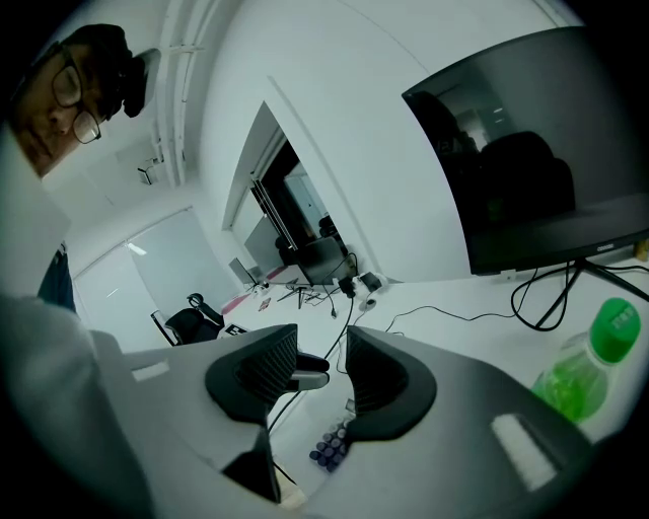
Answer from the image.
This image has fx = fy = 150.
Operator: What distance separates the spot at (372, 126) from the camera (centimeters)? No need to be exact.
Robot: 39 cm
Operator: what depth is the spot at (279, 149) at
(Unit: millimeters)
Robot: 909 mm
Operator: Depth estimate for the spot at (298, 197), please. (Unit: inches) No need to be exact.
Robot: 43 in
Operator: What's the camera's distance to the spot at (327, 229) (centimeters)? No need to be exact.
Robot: 105 cm
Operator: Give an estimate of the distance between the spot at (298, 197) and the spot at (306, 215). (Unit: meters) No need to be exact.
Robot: 0.15 m
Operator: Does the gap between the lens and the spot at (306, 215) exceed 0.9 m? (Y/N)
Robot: Y
